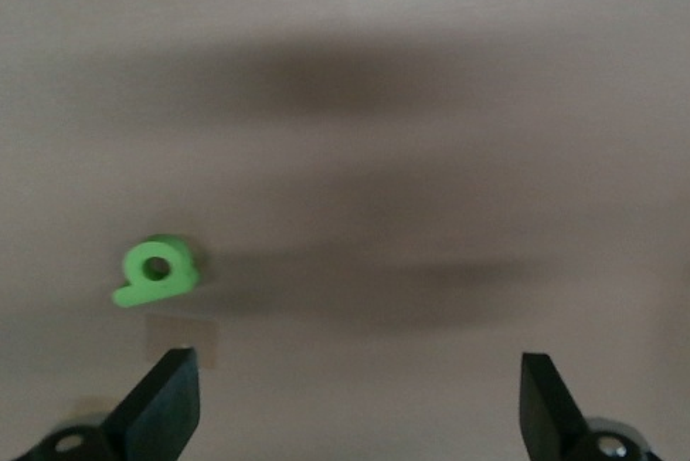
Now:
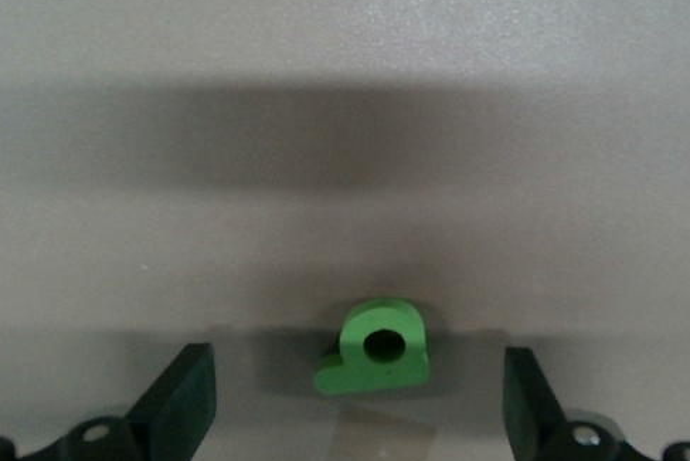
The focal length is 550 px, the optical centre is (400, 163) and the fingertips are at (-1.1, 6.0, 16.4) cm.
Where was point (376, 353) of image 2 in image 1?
[152, 274]
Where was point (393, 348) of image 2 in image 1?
[163, 269]
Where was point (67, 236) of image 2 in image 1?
out of view
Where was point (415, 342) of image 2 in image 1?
[180, 263]
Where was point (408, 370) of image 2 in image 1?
[178, 283]
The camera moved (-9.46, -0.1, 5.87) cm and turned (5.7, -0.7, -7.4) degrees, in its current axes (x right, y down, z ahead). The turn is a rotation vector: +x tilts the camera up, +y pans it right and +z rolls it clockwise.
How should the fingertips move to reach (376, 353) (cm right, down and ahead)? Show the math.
Same point in image 1: (152, 274)
Lens distortion: small
Without the rotation = (152, 274) rotated by (-5.7, 0.7, 7.4) degrees = (139, 298)
Parallax in x = 139 - 376 = -237 px
Pixels from centre = 139 - 400 = -261 px
Depth = (focal length × move right - pixels from centre × move ahead) / parallax = (550 × (-9.46) - (-261) × 5.87) / (-237) = (-5203 - (-1532.07)) / (-237) = -3670.93 / (-237) = 15.5 cm
Right of the camera = (x - centre x) × depth / focal length = (376 - 400) × 15.5 / 550 = -0.7 cm
Down from the camera = (y - centre y) × depth / focal length = (353 - 163) × 15.5 / 550 = 5.4 cm
From the fingertips = (right, down, depth) - fingertips = (-0.7, 5.4, 15.5) - (-1.1, 6.0, 16.4) = (0.4, -0.6, -0.9) cm
Between the fingers? yes
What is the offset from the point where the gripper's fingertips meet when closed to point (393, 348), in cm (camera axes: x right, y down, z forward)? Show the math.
Same point in image 1: (163, 269)
Lens distortion: small
Without the rotation = (163, 269) rotated by (-5.7, 0.7, 7.4) degrees = (150, 294)
Parallax in x = 150 - 393 = -243 px
Pixels from centre = 150 - 400 = -250 px
Depth = (focal length × move right - pixels from centre × move ahead) / parallax = (550 × (-9.46) - (-250) × 5.87) / (-243) = (-5203 - (-1467.5)) / (-243) = -3735.5 / (-243) = 15.4 cm
Right of the camera = (x - centre x) × depth / focal length = (393 - 400) × 15.4 / 550 = -0.2 cm
Down from the camera = (y - centre y) × depth / focal length = (348 - 163) × 15.4 / 550 = 5.2 cm
From the fingertips = (right, down, depth) - fingertips = (-0.2, 5.2, 15.4) - (-1.1, 6.0, 16.4) = (0.9, -0.8, -1.0) cm
Between the fingers? yes
